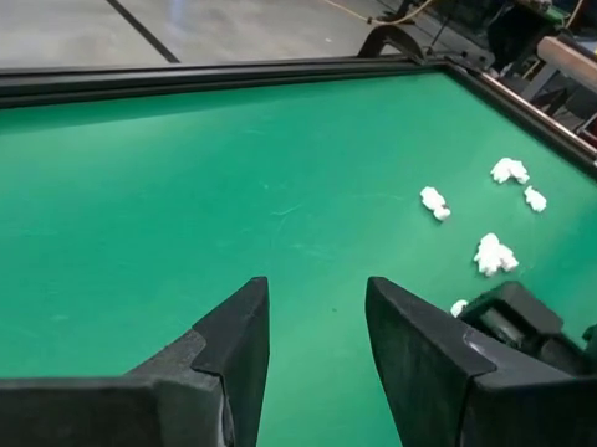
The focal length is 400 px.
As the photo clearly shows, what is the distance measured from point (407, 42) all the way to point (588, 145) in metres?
0.342

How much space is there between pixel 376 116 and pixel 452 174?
0.109m

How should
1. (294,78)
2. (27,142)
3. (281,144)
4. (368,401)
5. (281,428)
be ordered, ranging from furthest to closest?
(294,78), (281,144), (27,142), (368,401), (281,428)

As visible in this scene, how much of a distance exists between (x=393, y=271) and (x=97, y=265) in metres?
0.195

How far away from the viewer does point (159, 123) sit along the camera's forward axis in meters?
0.311

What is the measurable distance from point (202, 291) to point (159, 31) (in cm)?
223.5

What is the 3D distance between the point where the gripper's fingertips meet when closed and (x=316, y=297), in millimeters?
142

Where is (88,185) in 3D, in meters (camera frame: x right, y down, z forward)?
(-0.129, -0.023, 0.242)

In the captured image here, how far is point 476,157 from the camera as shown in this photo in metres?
0.501

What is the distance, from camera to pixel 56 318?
18.1 cm

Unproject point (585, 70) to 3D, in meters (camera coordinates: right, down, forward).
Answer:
(1.110, -0.596, 1.604)

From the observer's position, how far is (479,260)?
1.121ft

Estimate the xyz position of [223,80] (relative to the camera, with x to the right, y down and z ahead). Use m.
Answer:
(-0.072, -0.136, 0.381)

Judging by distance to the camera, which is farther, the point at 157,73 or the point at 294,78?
the point at 294,78

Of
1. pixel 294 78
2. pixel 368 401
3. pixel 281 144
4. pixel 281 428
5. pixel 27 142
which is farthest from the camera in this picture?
pixel 294 78

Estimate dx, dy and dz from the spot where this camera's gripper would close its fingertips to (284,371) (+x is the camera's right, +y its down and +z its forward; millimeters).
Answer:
(-13, 56, 97)

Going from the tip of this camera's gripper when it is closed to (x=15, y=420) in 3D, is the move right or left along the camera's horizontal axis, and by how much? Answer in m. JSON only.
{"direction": "left", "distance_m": 0.031}

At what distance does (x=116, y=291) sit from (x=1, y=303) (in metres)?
0.049

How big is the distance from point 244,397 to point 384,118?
446 mm

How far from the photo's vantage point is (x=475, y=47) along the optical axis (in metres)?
3.569

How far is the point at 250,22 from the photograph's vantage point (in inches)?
104.50

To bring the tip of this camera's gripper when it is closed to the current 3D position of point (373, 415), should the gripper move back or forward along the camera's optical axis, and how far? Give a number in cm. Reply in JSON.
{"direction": "forward", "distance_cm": 9.9}

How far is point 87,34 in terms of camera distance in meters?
1.841

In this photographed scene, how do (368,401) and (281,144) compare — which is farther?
(281,144)

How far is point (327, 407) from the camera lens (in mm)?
202

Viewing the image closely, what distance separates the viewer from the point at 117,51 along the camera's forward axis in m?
1.827
